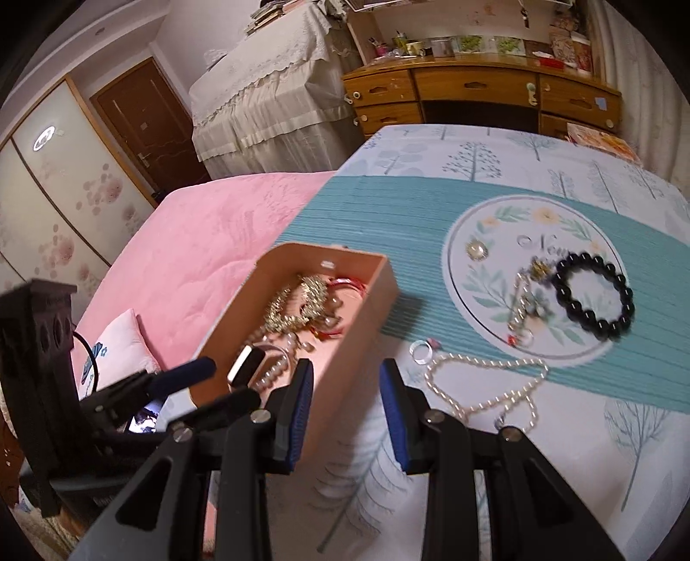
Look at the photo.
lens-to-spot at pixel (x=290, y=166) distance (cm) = 143
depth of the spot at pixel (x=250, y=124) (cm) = 127
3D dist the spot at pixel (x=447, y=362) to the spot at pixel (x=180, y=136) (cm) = 352
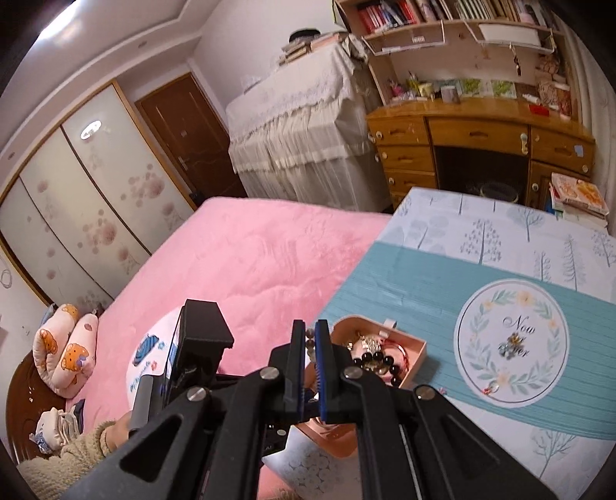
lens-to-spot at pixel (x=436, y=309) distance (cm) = 32
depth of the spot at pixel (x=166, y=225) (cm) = 223
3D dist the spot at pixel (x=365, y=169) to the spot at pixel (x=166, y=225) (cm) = 212
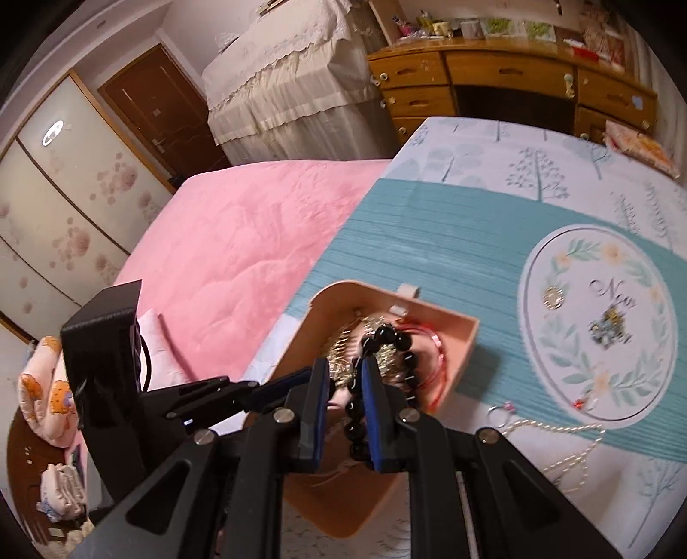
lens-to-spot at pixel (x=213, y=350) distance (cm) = 51
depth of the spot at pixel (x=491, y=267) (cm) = 22
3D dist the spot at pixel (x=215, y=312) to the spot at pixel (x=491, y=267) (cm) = 57
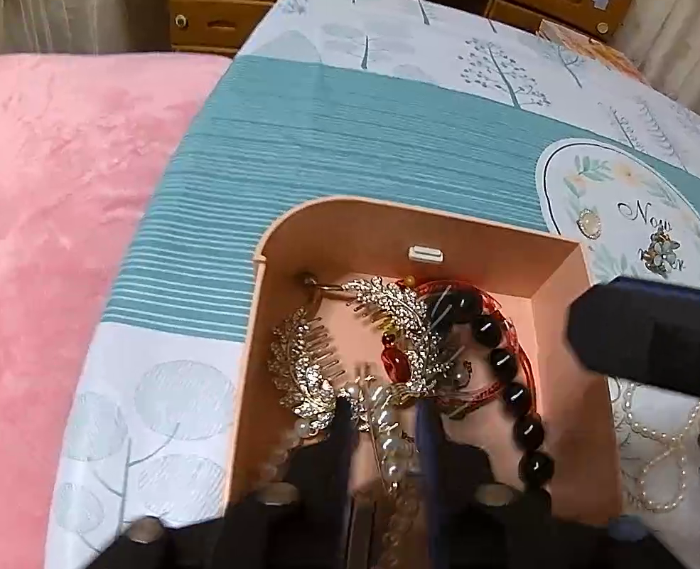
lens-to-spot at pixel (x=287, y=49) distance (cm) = 31
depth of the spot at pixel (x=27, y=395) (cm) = 26
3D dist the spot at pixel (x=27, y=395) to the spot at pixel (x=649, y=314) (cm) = 37
